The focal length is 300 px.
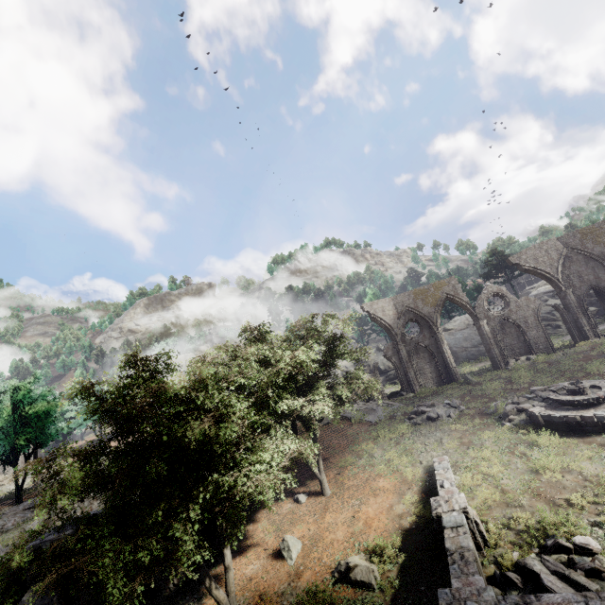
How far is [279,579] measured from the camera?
12086mm

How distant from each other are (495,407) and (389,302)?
13984 mm

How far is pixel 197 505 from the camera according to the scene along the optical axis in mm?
9305

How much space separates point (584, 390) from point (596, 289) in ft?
54.4

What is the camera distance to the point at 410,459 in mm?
17562

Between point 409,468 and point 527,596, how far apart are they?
981 centimetres

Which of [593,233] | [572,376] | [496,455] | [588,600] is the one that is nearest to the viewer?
[588,600]

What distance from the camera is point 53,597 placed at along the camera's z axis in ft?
25.5

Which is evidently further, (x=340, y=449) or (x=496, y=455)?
(x=340, y=449)

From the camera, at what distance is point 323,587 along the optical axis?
10875 mm

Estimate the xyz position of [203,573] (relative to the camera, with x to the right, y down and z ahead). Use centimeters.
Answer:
(-338, 926, 1034)

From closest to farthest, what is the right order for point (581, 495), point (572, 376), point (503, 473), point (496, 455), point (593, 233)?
1. point (581, 495)
2. point (503, 473)
3. point (496, 455)
4. point (572, 376)
5. point (593, 233)

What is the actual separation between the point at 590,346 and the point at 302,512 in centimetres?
2690

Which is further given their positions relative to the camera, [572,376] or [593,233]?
[593,233]

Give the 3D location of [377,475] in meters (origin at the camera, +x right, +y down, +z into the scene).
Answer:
(4.24, 9.74, 17.08)

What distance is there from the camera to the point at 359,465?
18.6 m

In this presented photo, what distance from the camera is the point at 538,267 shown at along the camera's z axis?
94.4 ft

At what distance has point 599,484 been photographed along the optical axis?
38.7ft

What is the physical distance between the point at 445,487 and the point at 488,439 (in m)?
6.18

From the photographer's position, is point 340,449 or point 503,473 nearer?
point 503,473

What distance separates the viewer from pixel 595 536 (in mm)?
9875

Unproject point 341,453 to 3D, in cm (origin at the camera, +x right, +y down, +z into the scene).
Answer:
(271, 1040, 2088)

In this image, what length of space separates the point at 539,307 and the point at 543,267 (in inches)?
157
